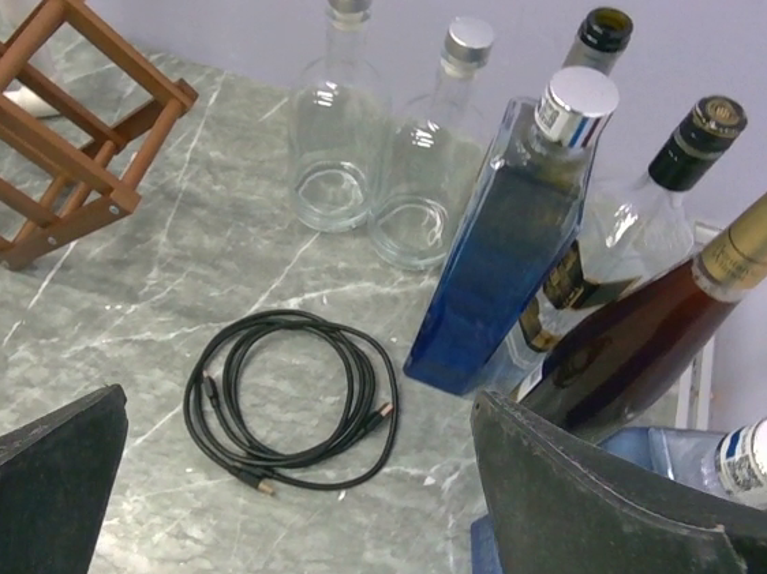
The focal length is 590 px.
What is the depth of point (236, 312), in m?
0.567
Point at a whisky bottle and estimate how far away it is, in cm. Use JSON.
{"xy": [339, 98], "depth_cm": 49.9}
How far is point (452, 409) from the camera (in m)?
0.530
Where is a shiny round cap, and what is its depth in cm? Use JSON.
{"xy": [471, 33], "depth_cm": 40.5}
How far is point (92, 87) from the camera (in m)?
0.700
